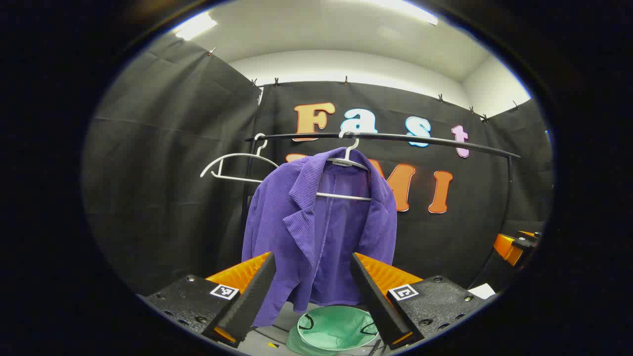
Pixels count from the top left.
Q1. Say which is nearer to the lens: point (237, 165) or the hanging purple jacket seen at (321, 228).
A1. the hanging purple jacket seen at (321, 228)

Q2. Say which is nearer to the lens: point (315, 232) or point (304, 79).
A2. point (315, 232)

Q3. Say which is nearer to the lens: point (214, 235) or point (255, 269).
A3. point (255, 269)

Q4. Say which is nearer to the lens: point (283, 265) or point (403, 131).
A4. point (283, 265)

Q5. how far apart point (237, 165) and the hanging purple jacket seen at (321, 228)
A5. 772 millimetres

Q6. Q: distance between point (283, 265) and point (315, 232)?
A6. 123 millimetres

